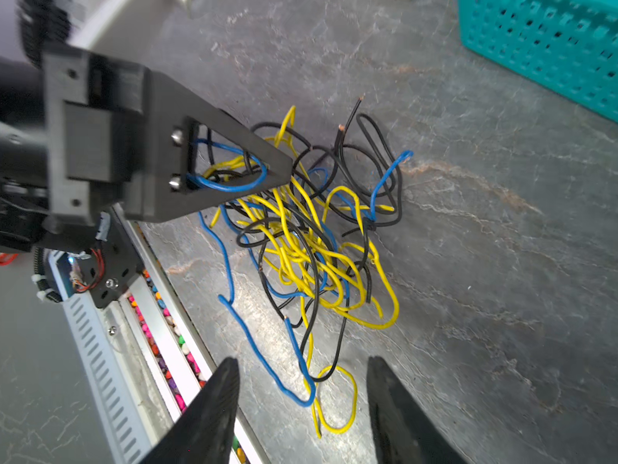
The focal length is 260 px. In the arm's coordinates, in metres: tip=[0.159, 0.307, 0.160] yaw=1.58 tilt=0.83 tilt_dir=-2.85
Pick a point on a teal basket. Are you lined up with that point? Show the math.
Teal basket: pixel (590, 49)
Where the gripper would land if lowered vertically: (348, 337)
Error right in the image ~ 0.183 m
Error up in the image ~ 0.178 m
Image right, in the arm's axes = (cos(yaw), sin(yaw)) = (cos(1.58), sin(1.58)) = (-0.009, 1.000)
Image up, in the arm's axes = (-sin(yaw), cos(yaw)) = (-1.000, -0.009)
Move = error right * image right + error up * image up = 0.183 * (-0.009, 1.000) + 0.178 * (-1.000, -0.009) = (-0.180, 0.181) m
Goal = tip + move = (0.159, 0.307) + (-0.180, 0.181) = (-0.021, 0.488) m
Length of the move = sqrt((-0.180)**2 + 0.181**2) = 0.255 m
Lined up (within 0.02 m)? 0.255 >= 0.02, so no
